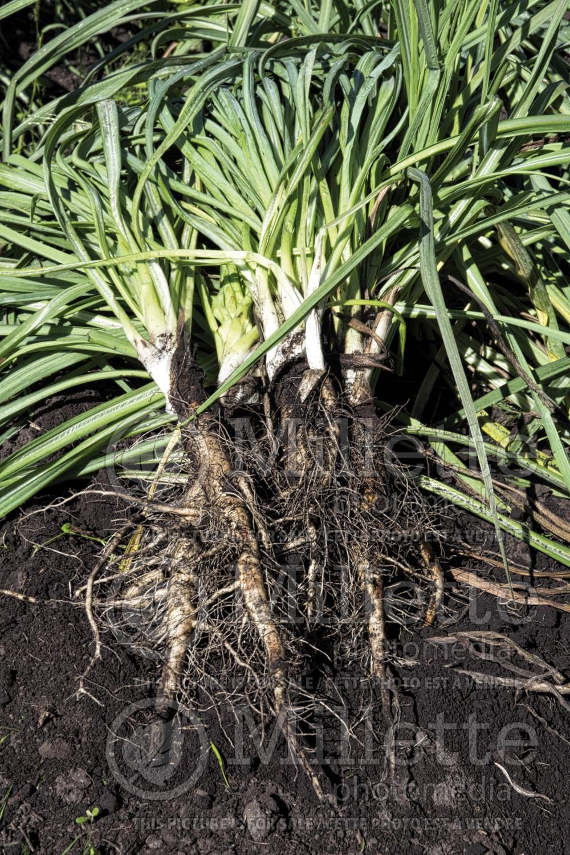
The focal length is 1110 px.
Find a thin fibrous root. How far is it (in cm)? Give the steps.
Pixel: (89, 606)
Endpoints: (82, 693), (123, 526)
Apparent span = √((123 − 82)² + (693 − 526)²) = 172 px
Physical span ≈ 11.1 cm
Distance from the camera = focal length × physical span ÷ apparent span = 1110 × 11.1 ÷ 172 = 71.6 cm
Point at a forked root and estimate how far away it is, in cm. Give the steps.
Pixel: (249, 579)
Endpoints: (206, 420), (318, 797)
Apparent span = √((318 − 206)² + (797 − 420)²) = 393 px
Physical span ≈ 24.8 cm
Distance from the camera = focal length × physical span ÷ apparent span = 1110 × 24.8 ÷ 393 = 70.0 cm
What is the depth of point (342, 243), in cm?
74.0
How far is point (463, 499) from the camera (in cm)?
76.7
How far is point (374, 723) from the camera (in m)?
0.691
